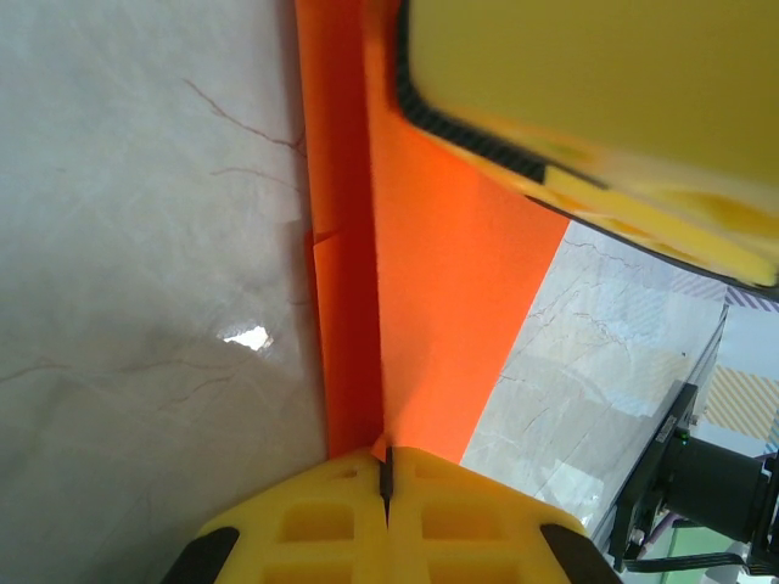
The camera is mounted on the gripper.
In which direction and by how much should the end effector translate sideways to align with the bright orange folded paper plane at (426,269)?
About 0.7 cm right, I think.

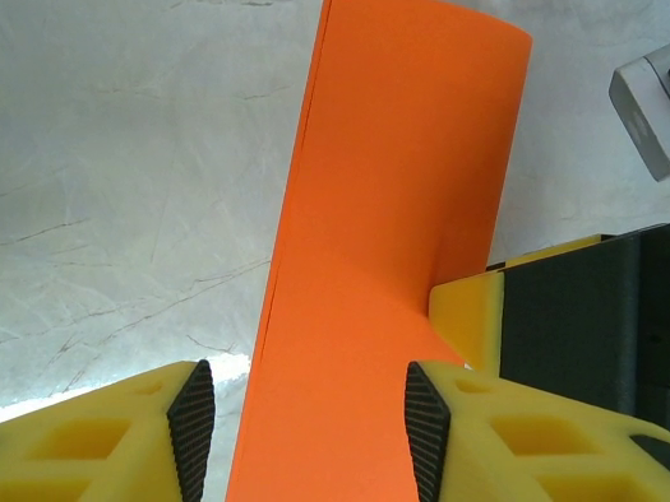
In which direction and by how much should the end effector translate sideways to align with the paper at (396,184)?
About 3.3 cm right, I think.

